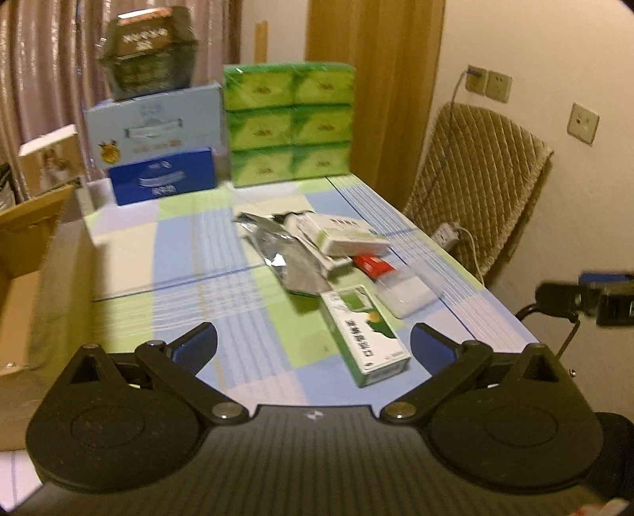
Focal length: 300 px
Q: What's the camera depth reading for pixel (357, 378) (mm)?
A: The camera depth at pixel (357, 378) is 274mm.
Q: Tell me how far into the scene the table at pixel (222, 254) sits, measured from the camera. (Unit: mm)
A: The distance between the lens and the table at pixel (222, 254) is 432mm.
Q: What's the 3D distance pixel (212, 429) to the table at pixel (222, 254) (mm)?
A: The distance of pixel (212, 429) from the table at pixel (222, 254) is about 399mm.
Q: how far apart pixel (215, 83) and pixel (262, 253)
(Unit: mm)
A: The distance from pixel (215, 83) to pixel (262, 253) is 359mm.
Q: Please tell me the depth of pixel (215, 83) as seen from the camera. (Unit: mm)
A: The depth of pixel (215, 83) is 486mm.
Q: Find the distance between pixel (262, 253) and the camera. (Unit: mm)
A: The camera depth at pixel (262, 253) is 417mm.
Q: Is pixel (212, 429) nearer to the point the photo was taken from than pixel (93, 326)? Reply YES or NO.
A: YES
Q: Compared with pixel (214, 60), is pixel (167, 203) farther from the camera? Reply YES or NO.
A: NO
